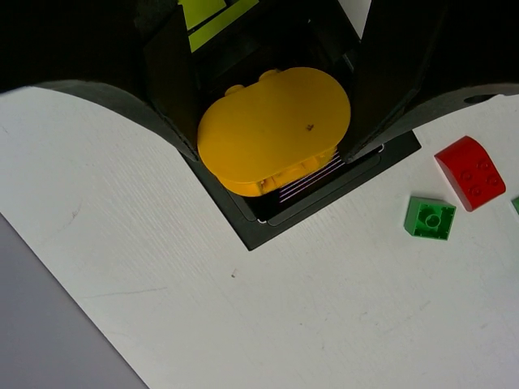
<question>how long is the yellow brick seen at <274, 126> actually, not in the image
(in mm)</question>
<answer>62</answer>
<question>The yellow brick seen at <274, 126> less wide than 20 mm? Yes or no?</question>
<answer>No</answer>
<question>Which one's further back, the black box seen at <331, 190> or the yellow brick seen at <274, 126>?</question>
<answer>black box</answer>
